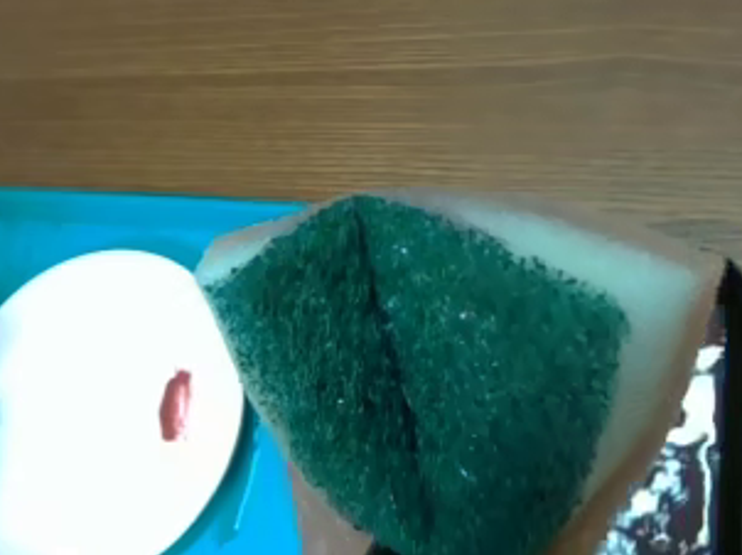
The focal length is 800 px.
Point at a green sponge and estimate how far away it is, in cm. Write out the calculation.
Location: (426, 349)
Edge pixels: (318, 485), (509, 251)
Apparent size = √((509 - 318)² + (485 - 251)²) = 302 px
True size ≈ 3.1 cm
Distance from the camera = focal length · true size / apparent size = 800 · 3.1 / 302 = 8.2 cm
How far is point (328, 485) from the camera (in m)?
0.082
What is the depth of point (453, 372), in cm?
7.8
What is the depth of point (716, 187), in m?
0.431
